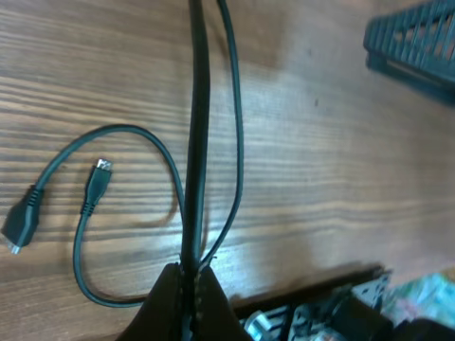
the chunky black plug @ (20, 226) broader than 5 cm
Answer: no
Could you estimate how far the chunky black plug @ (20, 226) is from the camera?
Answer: about 21.6 cm
